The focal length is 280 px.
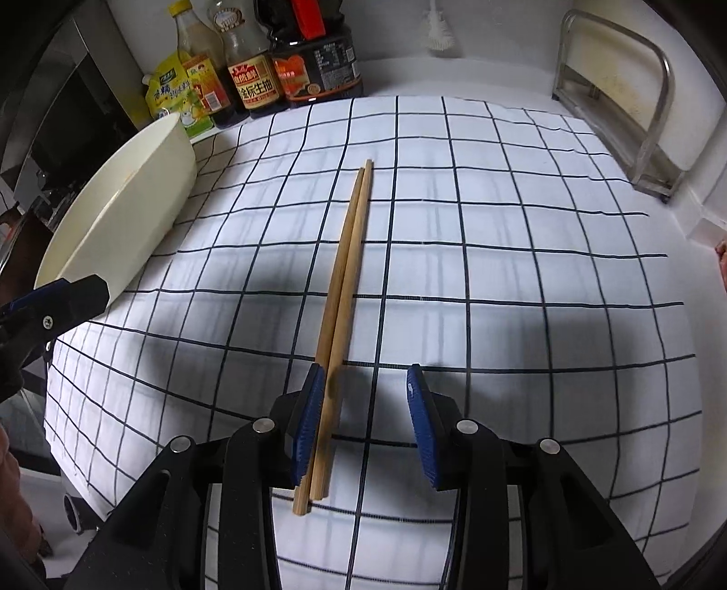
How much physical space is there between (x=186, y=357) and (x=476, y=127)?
0.303 metres

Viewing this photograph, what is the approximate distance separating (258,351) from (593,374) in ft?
0.637

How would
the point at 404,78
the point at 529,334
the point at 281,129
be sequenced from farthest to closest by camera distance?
1. the point at 404,78
2. the point at 281,129
3. the point at 529,334

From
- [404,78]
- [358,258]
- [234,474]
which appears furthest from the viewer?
[404,78]

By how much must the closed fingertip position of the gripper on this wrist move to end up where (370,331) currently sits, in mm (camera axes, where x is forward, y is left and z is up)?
(20, -2, 25)

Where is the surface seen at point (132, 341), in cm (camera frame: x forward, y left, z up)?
(17.6, 19.8, -2.7)

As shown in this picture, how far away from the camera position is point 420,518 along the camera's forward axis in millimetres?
103

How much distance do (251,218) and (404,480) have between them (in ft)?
0.689

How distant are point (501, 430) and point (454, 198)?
152mm

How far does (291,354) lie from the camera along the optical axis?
150mm

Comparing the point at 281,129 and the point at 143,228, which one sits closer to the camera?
the point at 143,228

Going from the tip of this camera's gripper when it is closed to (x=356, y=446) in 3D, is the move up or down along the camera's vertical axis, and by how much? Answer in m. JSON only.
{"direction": "down", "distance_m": 0.030}

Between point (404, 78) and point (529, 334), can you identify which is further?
point (404, 78)

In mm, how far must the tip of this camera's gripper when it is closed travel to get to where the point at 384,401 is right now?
12

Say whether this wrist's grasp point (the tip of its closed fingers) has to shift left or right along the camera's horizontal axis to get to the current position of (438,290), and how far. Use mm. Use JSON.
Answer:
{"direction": "right", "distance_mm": 40}

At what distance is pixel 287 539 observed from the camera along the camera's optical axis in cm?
10.5

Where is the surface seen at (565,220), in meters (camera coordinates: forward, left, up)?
(0.154, -0.143, 0.064)

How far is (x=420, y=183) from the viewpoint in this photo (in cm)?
19.1

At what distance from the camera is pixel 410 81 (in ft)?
0.958

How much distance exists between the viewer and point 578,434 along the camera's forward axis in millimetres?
103

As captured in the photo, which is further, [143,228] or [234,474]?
[143,228]

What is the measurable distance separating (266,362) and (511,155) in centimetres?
24.3

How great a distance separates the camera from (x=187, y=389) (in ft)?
0.493

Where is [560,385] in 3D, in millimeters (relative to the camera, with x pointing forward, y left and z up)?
(117, -103, -40)

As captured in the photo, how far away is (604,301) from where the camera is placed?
0.416ft

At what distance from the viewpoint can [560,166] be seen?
171 mm
